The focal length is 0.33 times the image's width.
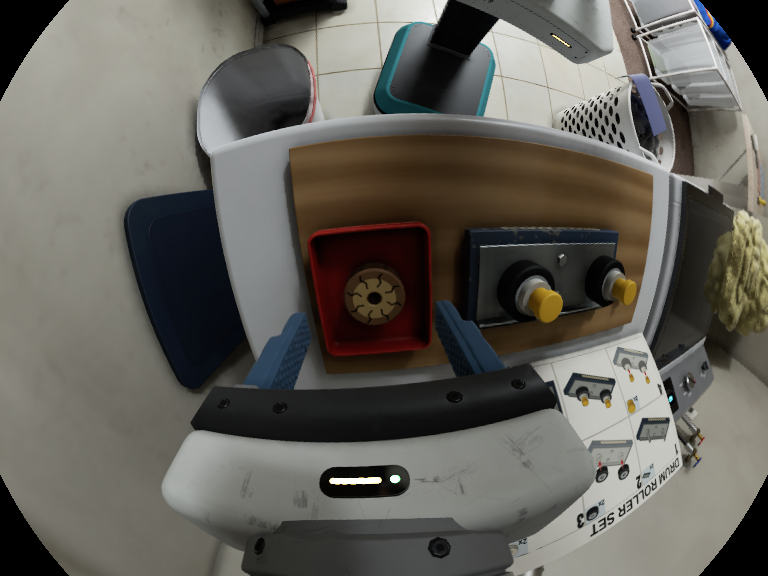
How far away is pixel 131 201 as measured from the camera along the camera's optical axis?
13.38 inches

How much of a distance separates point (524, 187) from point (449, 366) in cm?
23.8

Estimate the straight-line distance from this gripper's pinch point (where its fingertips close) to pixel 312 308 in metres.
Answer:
0.127

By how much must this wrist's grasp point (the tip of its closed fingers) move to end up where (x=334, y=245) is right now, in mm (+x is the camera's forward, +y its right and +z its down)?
(80, -40, -62)

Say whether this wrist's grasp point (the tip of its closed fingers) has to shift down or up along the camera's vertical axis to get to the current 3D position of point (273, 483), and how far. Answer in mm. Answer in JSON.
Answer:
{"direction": "down", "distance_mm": 22}

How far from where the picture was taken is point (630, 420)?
0.777 ft

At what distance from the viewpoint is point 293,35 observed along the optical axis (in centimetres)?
79.7

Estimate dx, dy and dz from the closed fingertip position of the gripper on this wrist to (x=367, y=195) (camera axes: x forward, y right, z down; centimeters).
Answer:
(6.8, -0.7, -10.8)

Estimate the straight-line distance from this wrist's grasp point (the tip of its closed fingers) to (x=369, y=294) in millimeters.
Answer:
98

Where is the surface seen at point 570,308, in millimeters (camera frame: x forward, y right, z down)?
(258, 229, 25)

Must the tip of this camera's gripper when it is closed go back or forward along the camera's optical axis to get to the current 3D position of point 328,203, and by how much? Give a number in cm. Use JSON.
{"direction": "forward", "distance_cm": 6.9}

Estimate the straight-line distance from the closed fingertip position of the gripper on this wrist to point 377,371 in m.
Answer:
0.180

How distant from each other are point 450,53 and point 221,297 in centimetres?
118.9

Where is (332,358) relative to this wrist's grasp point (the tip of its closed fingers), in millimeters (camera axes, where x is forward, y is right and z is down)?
(131, -53, 63)

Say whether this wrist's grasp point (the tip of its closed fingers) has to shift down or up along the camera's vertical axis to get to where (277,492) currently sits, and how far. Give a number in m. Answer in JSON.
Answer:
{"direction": "down", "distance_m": 0.023}

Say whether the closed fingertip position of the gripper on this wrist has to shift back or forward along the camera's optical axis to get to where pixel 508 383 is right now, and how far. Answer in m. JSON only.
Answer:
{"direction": "back", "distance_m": 0.095}

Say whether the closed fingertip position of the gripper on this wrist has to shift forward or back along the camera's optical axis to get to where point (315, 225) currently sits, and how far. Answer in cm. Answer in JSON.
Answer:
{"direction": "forward", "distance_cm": 7.6}

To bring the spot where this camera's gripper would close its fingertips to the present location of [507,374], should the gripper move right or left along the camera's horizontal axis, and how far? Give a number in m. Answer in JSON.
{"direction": "right", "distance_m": 0.047}

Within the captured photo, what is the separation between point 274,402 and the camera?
6.7 centimetres

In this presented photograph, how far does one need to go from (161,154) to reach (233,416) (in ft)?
2.378
